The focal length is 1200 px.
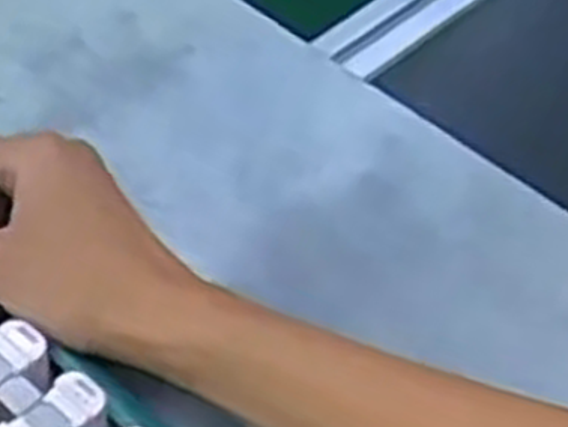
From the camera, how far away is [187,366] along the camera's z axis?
45.9 centimetres

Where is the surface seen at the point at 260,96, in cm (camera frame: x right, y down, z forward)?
(-1.2, -6.0, 61.8)

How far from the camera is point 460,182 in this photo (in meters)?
0.589

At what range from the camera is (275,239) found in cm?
55.5

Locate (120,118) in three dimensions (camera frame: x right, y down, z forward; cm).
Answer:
(-8.2, -4.8, 59.9)

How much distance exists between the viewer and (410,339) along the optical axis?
562 millimetres

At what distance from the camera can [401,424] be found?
1.473 ft

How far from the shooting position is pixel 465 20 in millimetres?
724

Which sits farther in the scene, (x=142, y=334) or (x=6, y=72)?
(x=6, y=72)

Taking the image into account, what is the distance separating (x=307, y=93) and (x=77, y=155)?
0.556 feet

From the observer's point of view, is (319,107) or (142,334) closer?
(142,334)

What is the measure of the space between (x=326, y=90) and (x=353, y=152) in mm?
48

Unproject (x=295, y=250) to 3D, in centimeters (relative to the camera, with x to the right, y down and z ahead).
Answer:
(0.5, 1.7, 55.6)

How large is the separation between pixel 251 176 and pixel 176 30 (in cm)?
11.8

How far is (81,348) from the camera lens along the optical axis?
0.467 meters

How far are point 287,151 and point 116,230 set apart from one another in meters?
0.137

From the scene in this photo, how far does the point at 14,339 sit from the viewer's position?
0.451 metres

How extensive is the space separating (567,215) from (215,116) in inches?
6.91

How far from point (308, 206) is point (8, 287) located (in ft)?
0.534

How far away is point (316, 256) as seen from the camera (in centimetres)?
55.7
